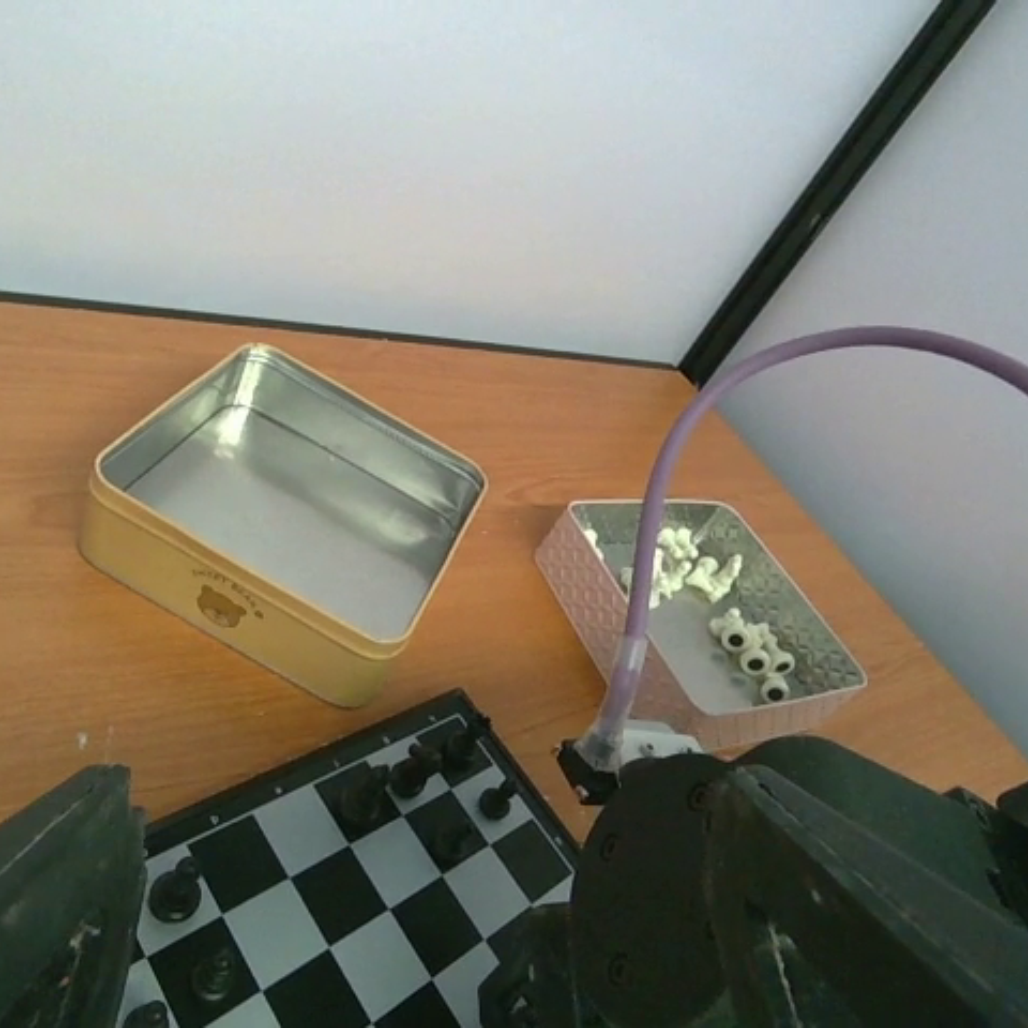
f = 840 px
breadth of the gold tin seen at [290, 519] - 0.199 meters
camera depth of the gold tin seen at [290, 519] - 0.521 meters
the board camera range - 0.340 meters
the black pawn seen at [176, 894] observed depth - 0.313 meters
